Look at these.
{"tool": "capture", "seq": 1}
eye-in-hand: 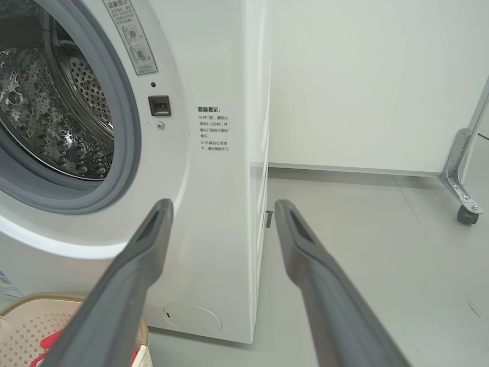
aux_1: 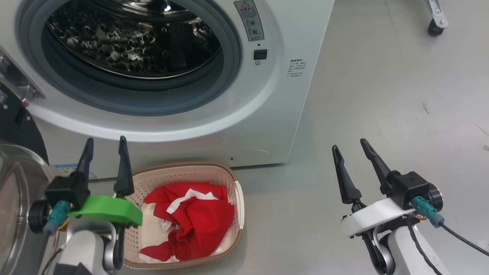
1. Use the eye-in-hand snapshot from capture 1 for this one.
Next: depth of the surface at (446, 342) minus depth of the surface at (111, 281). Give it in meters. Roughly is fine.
0.45 metres
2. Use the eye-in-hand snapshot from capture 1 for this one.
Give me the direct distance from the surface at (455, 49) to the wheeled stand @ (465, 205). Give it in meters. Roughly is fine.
0.41 metres
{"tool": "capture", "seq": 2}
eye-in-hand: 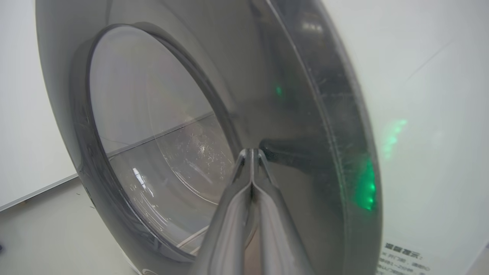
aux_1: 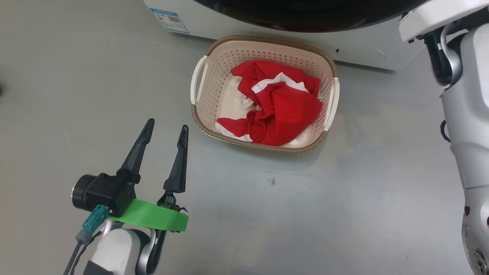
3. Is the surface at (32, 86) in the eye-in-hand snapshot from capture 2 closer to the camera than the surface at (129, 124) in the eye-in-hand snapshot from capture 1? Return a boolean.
False
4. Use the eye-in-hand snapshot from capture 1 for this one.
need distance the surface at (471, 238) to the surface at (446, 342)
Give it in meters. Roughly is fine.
0.36 metres
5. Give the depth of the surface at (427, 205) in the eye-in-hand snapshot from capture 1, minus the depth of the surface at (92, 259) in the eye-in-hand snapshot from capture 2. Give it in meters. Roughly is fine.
0.31 metres
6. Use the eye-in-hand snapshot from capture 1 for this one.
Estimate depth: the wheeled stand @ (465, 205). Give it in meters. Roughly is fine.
0.78 metres
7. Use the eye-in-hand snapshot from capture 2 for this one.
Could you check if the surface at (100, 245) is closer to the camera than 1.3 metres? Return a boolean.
True
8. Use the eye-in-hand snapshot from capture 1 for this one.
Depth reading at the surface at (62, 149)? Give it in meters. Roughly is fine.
0.54 metres
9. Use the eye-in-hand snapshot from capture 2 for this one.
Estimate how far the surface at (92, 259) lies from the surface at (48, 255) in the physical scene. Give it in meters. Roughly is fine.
0.14 metres
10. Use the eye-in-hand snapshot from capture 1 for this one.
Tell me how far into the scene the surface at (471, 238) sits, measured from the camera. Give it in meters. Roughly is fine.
0.75 metres
